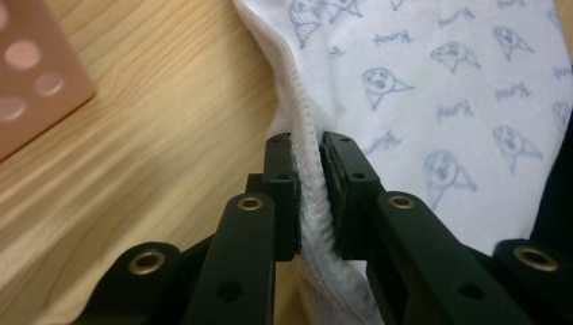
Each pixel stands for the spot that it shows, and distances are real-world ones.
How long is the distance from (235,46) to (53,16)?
0.265ft

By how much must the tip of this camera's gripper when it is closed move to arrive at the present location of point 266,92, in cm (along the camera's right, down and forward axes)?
(-2.0, -3.8, 3.9)

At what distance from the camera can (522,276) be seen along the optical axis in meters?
0.06

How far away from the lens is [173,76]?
0.472 ft

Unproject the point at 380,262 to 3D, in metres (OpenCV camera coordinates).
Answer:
(0.024, 0.026, 0.076)

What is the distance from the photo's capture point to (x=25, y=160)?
117mm

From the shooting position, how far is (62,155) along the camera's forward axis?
0.12 metres

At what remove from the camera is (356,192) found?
80 millimetres

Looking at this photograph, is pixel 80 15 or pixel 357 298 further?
pixel 80 15

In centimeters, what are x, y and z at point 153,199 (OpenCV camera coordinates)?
(-5.5, 1.5, 12.1)

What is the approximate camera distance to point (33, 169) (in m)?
0.12

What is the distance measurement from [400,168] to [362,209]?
5.9cm

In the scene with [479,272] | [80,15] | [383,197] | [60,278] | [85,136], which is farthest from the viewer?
[80,15]

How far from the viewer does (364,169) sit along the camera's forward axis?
0.280 feet

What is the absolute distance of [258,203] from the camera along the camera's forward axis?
7.6cm

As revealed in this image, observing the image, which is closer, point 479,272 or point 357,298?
point 479,272

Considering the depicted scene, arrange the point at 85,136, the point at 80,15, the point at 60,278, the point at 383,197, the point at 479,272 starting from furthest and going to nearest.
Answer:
the point at 80,15
the point at 85,136
the point at 60,278
the point at 383,197
the point at 479,272

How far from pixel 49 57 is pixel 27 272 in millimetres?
76

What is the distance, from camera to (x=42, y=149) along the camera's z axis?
0.12 meters

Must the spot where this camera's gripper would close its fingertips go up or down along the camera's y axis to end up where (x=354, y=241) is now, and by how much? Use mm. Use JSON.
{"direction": "down", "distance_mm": 21}

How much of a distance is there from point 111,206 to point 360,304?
0.10 metres

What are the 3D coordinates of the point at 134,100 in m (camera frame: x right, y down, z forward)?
(-0.071, -0.029, 0.135)

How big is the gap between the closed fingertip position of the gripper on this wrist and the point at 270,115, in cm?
4.6

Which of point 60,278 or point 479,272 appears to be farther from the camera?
point 60,278

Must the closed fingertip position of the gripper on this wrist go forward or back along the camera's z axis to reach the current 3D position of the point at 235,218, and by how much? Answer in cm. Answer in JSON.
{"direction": "back", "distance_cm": 4.2}

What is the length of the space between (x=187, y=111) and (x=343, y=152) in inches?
3.18
